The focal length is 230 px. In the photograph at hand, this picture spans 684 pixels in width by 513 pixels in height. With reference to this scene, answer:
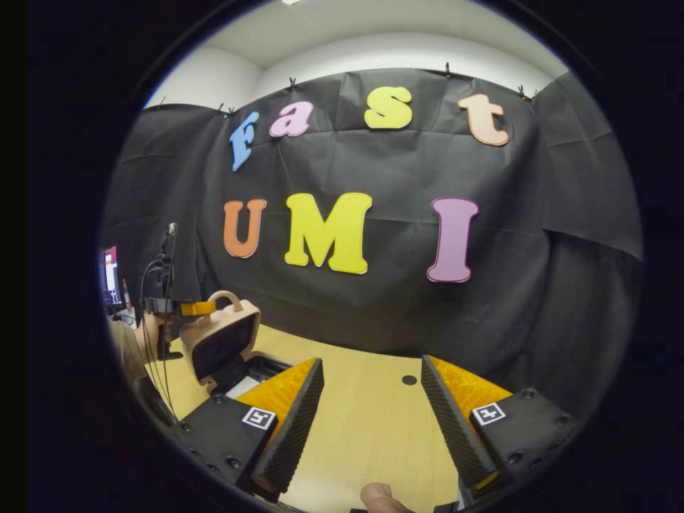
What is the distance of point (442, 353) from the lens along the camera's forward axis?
29.34 inches

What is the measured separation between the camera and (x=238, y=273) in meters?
1.078

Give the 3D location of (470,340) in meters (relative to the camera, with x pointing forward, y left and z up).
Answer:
(0.703, -0.465, -0.342)

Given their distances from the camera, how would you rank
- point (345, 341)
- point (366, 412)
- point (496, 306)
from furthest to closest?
point (345, 341)
point (496, 306)
point (366, 412)

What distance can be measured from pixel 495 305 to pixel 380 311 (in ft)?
1.373

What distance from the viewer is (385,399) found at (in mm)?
587

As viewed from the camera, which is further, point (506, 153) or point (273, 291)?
point (273, 291)

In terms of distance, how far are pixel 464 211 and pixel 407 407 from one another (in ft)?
2.379

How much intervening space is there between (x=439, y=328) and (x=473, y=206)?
19.37 inches

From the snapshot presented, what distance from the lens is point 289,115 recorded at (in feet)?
2.885

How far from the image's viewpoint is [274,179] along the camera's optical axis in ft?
3.119

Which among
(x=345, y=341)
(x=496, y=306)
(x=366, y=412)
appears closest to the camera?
(x=366, y=412)

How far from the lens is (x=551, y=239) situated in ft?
1.916

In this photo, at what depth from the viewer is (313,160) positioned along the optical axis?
33.36 inches

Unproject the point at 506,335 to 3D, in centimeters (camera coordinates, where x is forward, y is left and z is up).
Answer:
(65.2, -60.2, -31.6)

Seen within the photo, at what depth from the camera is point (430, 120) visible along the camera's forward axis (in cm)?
67.6

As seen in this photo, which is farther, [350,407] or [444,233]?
[444,233]

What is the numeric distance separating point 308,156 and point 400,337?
0.874 meters

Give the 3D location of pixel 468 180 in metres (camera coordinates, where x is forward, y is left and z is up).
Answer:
(0.654, -0.406, 0.297)

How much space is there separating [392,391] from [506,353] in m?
0.476

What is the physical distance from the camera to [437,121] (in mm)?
667

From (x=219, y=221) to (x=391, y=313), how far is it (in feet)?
3.323

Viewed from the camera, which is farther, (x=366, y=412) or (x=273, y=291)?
(x=273, y=291)
